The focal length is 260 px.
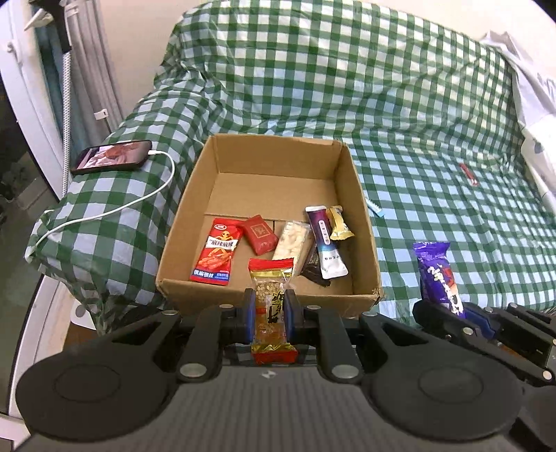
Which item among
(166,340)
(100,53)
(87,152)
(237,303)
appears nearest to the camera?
(166,340)

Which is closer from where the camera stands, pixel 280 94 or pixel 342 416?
pixel 342 416

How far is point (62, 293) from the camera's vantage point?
84.5 centimetres

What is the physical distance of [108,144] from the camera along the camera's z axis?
0.430 metres

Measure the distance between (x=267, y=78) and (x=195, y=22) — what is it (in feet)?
0.969

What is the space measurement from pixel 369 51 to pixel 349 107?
20.0cm

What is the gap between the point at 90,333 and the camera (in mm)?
748

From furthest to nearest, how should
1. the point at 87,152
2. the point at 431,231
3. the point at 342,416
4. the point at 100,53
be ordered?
the point at 100,53
the point at 431,231
the point at 87,152
the point at 342,416

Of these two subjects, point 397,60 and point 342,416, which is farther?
point 397,60

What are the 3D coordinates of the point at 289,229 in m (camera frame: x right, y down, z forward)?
(0.033, -0.005, 0.442)

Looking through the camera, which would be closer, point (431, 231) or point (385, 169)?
point (431, 231)

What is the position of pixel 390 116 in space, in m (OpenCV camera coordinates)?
(0.380, -0.368, 0.700)

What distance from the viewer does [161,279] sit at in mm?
294

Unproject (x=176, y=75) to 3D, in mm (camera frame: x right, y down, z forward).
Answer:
(-294, -488, 661)

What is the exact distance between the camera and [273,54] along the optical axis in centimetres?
62.6

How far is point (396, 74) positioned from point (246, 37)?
1.531 ft

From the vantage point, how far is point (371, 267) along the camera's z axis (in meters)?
0.323

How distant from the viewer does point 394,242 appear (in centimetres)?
48.9

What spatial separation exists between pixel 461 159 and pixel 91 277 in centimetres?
104.3

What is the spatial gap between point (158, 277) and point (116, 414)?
27.9cm

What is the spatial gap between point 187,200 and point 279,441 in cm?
39.2

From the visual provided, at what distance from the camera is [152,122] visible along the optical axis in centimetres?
48.8

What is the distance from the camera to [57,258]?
0.269 meters
